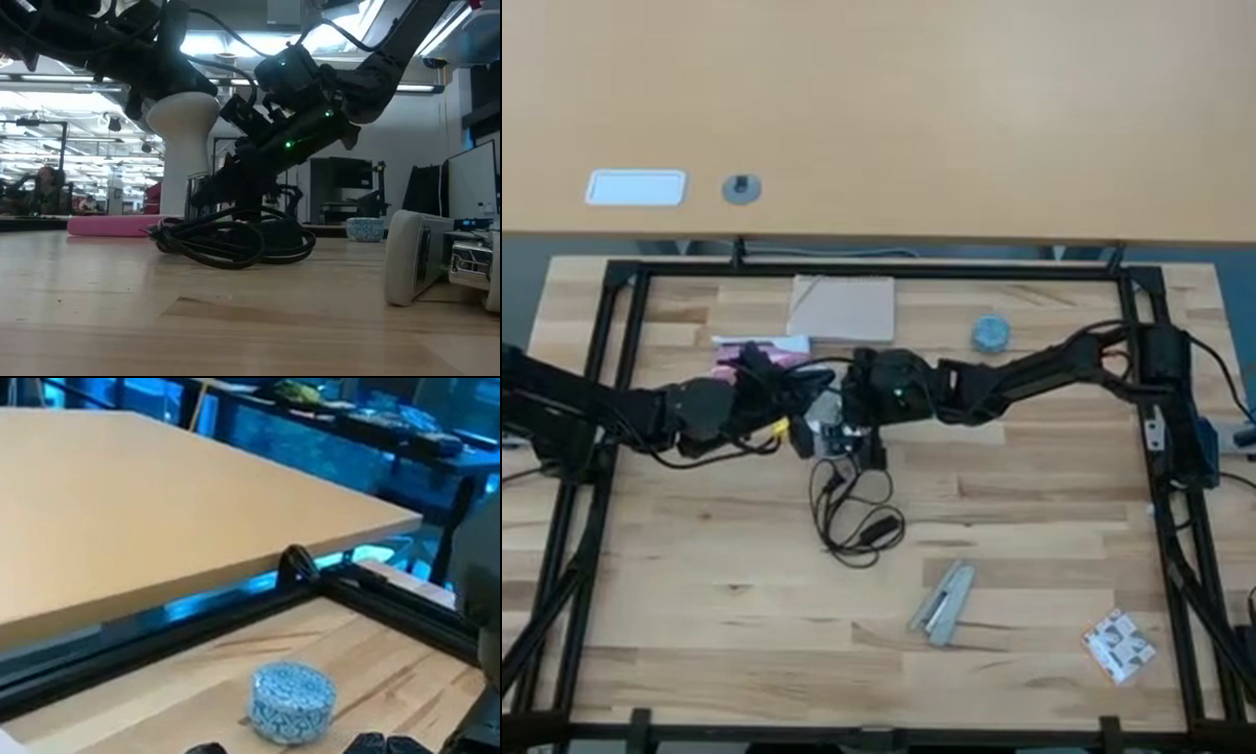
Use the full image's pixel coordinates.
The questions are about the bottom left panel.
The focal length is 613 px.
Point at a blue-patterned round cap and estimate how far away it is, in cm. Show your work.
Position in the image: (293, 703)
Edges: (248, 703), (334, 703)
Size in the image = 334 - 248 = 86 px
True size ~ 6.1 cm
Depth = focal length * true size / size in the image = 613 * 6.1 / 86 = 43.5 cm
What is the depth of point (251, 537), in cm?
75.4
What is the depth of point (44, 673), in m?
0.424
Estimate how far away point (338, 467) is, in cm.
272.5
